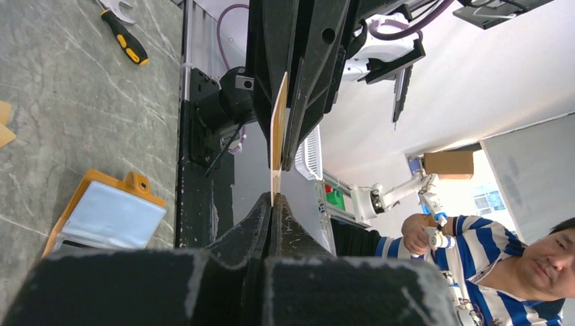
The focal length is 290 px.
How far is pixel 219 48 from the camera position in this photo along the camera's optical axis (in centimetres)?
67.7

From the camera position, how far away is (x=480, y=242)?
107.0cm

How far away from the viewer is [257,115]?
0.678 feet

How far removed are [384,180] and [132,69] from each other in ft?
7.483

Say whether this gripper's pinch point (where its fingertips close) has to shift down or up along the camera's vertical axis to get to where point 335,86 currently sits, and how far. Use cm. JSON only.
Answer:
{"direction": "up", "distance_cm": 7.5}

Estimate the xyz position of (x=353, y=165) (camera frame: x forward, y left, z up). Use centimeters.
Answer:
(251.6, -57.4, -0.4)

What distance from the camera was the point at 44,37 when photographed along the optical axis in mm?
352

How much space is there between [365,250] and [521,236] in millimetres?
1709

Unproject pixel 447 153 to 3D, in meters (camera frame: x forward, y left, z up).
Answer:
(2.298, -1.267, 0.092)

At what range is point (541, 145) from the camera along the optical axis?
2.195 m

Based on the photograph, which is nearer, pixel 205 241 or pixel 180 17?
pixel 205 241

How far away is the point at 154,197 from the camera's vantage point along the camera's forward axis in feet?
1.212

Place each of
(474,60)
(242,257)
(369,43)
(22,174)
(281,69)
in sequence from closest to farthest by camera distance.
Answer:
(242,257) < (281,69) < (22,174) < (369,43) < (474,60)

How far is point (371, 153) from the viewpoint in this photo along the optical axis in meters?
2.321

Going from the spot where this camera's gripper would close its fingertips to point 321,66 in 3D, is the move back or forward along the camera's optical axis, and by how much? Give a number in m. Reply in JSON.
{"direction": "forward", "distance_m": 0.020}

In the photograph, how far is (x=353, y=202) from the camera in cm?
110.9

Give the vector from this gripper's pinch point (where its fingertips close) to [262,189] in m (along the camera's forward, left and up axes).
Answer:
(0.510, 0.048, -0.037)

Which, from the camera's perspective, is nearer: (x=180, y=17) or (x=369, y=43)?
(x=369, y=43)

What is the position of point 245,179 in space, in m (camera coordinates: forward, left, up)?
(0.612, 0.085, -0.031)

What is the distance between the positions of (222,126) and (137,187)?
219mm

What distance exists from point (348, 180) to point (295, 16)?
8.183ft

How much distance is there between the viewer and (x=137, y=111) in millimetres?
434

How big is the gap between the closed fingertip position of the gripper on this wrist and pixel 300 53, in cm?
8.7

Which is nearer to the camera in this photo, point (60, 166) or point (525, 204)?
point (60, 166)

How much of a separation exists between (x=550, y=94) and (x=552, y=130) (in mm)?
590

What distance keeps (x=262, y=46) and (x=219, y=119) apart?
34.5 cm

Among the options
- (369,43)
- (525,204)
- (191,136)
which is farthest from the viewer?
(525,204)
